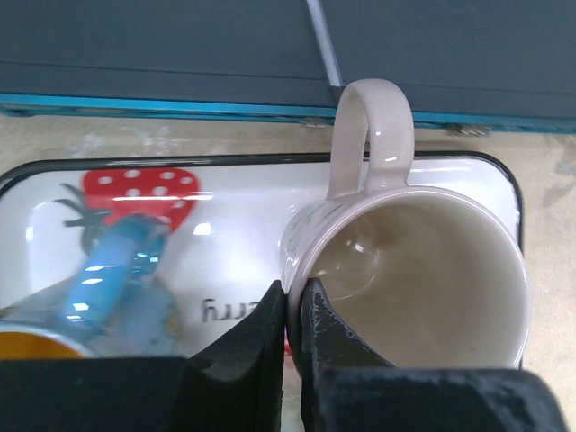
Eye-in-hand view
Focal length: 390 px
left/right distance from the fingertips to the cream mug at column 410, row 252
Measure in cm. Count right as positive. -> 5.2
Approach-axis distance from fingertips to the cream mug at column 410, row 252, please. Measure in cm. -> 3.5
